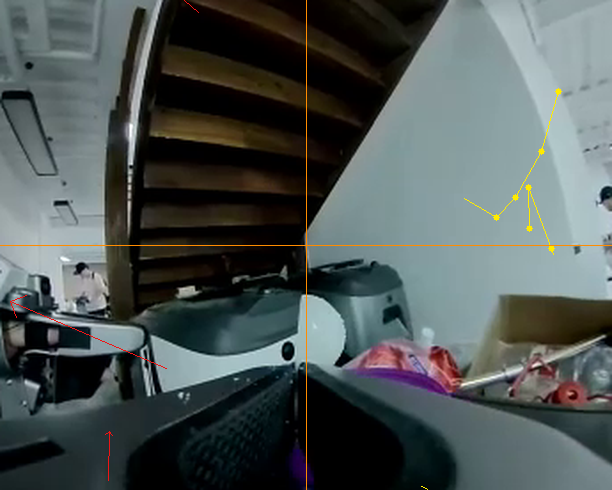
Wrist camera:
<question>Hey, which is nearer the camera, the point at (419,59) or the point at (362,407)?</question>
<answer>the point at (362,407)</answer>
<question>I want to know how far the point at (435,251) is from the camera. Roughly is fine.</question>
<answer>1.4 meters</answer>
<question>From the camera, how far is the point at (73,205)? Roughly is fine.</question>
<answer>3.1 meters</answer>
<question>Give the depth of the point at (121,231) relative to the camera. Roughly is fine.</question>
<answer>1.5 meters</answer>
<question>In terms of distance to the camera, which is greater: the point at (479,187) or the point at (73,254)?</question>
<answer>the point at (73,254)</answer>
